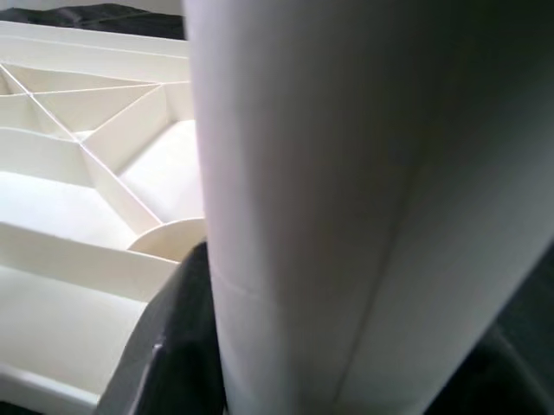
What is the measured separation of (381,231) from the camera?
4.7 cm

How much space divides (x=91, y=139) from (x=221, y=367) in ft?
0.68

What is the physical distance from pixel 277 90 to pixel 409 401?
2.19 inches

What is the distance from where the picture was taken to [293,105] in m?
0.04

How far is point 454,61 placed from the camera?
0.121 ft

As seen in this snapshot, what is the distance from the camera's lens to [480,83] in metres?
0.04

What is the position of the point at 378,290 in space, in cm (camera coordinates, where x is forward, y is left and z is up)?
(5.2, -1.5, -1.3)

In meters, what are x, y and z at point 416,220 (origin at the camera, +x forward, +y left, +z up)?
(0.046, -0.018, -0.003)

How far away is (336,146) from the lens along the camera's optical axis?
0.138 ft

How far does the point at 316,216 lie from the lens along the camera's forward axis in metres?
0.05

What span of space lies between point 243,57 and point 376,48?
1.5 cm

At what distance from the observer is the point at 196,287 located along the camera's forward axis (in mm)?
65

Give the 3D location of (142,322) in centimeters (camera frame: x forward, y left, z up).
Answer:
(6.3, 2.4, -2.2)

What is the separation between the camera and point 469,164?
0.04 meters

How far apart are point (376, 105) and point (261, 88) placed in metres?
0.01

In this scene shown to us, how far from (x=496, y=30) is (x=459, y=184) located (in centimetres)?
1.7

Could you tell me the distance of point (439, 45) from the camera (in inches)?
1.43

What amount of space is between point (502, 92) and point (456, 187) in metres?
0.01
